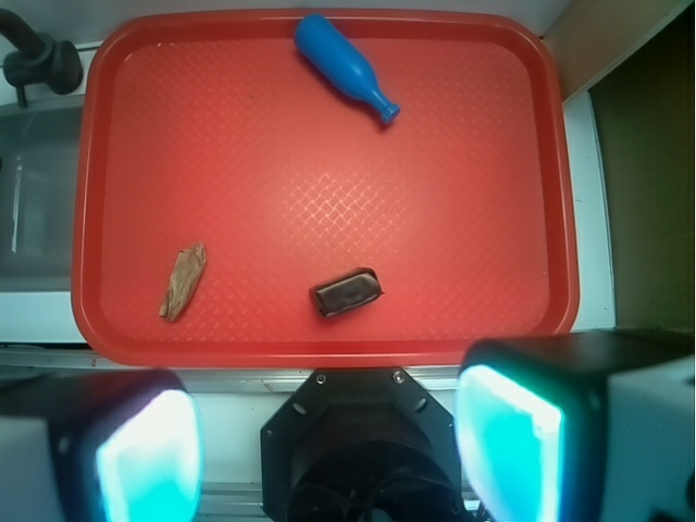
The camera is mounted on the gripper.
How far do you reckon the point at (x=374, y=326) is from the point at (x=70, y=344), in m? Approx. 0.254 metres
From the point at (x=412, y=314), how far is the point at (x=387, y=182), in m? Approx. 0.111 metres
What's the as-the-crow-flies distance from the point at (x=541, y=132) to the point at (x=100, y=230), in m? Approx. 0.385 metres
What's the distance to the point at (x=387, y=182) from the camera position, in m? Approx. 0.299 metres
Looking at this photo, what's the depth of the point at (x=541, y=132), in m? Approx. 0.301 metres
From the camera, how far is the point at (x=412, y=314), in m? Approx. 0.290 metres
